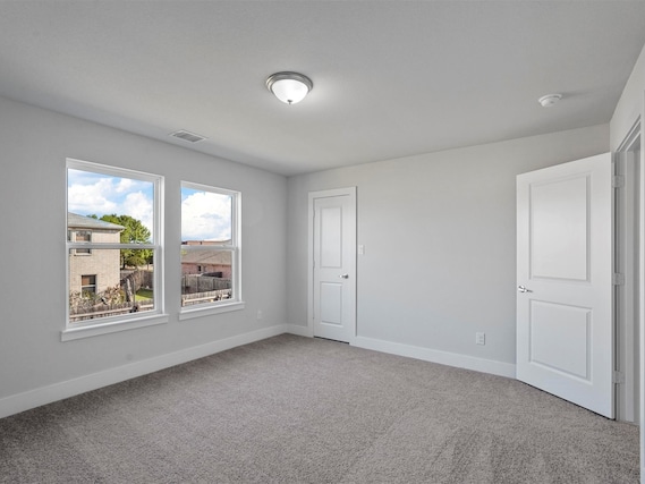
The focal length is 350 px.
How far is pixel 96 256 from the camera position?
3358 millimetres

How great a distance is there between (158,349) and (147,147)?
6.99 feet

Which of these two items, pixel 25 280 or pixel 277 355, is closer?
pixel 25 280

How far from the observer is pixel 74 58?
2125 mm

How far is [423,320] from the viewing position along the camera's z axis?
165 inches

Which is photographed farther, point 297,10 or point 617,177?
point 617,177

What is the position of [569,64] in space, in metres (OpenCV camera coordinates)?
(1.52, -1.09, 2.17)

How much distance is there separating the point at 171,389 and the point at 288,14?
3.13 metres

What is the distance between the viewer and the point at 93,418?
2.66 m

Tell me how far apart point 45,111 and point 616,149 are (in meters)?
4.65

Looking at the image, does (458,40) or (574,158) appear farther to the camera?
(574,158)

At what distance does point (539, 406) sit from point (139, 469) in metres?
2.97

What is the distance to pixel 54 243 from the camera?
2979 millimetres

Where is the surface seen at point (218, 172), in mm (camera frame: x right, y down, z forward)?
(-1311, -869, 4439)

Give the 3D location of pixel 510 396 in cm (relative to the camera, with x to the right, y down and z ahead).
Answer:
(165, 135, 311)

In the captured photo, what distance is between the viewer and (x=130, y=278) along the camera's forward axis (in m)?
3.65

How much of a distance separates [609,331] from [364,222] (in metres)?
2.75

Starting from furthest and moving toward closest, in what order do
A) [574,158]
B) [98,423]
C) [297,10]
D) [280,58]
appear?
[574,158]
[98,423]
[280,58]
[297,10]

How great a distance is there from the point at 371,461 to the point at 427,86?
2485mm

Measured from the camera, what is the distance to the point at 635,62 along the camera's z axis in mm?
2138

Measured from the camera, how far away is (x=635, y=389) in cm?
263

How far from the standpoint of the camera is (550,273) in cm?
316

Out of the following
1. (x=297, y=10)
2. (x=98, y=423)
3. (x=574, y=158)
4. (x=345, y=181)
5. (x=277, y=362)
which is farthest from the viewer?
(x=345, y=181)
